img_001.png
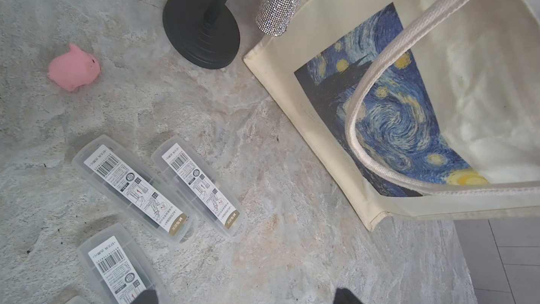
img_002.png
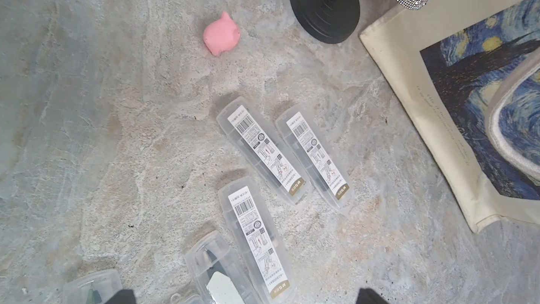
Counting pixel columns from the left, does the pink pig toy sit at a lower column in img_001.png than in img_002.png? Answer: yes
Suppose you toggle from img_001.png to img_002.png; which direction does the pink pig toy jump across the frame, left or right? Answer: right
